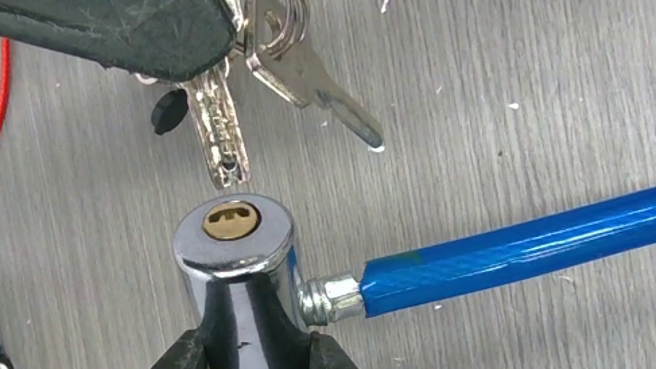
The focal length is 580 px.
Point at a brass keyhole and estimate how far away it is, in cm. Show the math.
Location: (231, 221)
Edge pixels: (204, 220), (259, 220)
Apparent size = 259 - 204 = 55 px
Physical size ≈ 1.1 cm
Distance = focal length · physical size / apparent size = 580 · 1.1 / 55 = 11.6 cm
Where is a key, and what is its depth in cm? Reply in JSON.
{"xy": [291, 70], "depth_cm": 10.2}
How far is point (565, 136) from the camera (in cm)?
24.5
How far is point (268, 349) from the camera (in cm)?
12.0
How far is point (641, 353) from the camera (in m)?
0.241
